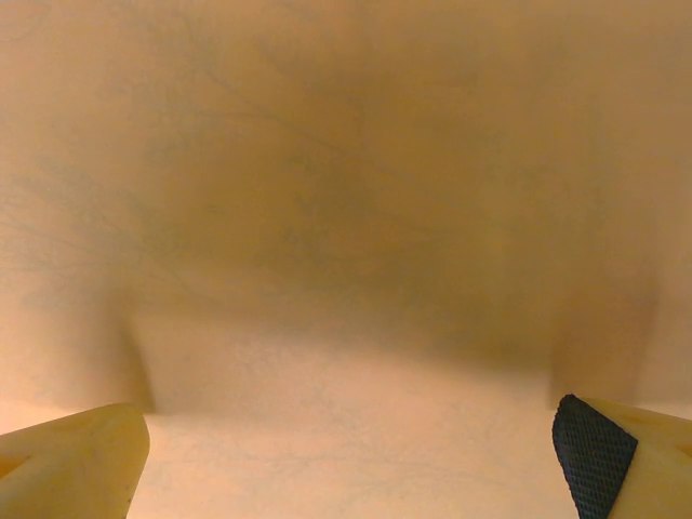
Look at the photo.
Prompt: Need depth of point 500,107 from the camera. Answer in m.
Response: 0.077 meters.

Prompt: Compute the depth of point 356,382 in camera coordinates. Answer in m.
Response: 0.097 meters.

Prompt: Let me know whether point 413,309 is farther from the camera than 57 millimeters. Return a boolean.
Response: True

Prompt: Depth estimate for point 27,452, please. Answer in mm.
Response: 68 millimeters.

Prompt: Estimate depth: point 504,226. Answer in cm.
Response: 8.4 centimeters.

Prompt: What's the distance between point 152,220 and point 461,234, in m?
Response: 0.062 meters.

